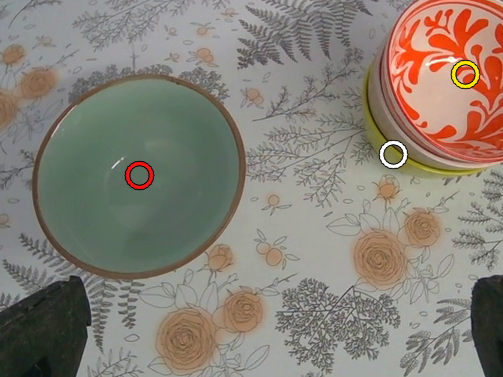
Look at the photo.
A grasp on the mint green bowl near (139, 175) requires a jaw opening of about 117 millimeters.
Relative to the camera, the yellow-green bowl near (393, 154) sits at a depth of 283 millimeters.
